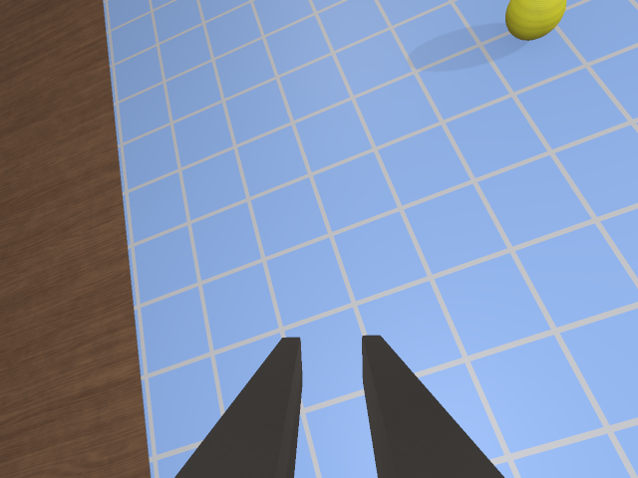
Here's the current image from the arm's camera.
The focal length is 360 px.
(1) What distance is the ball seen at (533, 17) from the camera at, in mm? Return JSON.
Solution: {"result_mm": 216}
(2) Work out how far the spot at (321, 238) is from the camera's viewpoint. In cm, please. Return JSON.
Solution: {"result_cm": 23.0}
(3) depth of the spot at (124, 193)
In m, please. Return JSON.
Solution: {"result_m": 0.279}
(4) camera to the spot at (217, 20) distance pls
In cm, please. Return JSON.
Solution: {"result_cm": 31.7}
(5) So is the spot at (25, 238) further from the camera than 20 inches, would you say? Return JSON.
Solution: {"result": true}
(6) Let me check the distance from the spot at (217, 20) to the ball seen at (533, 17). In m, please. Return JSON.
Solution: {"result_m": 0.248}
